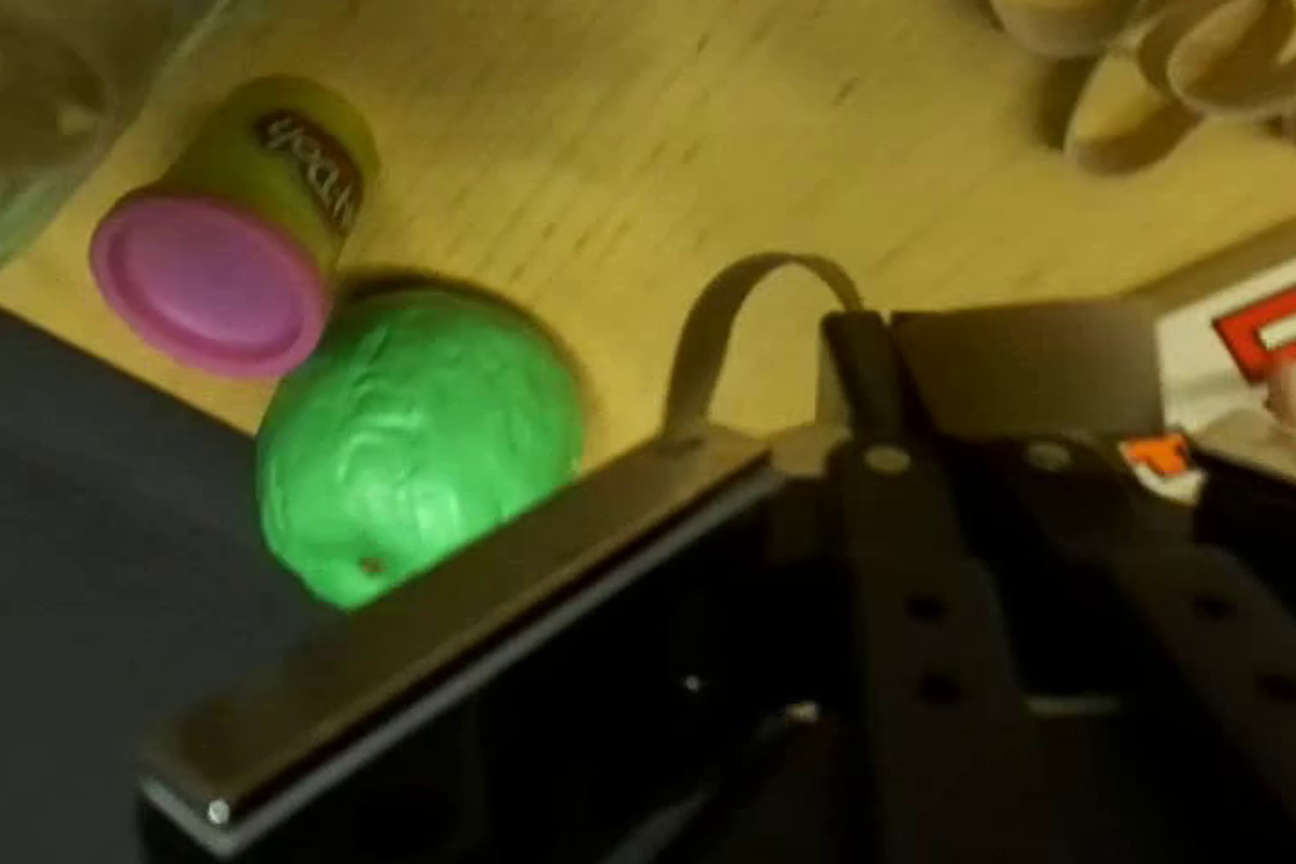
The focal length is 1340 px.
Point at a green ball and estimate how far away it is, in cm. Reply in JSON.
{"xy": [421, 423], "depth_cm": 29.5}
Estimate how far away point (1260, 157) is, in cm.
26.5
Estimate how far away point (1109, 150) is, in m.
0.27
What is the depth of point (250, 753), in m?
0.09
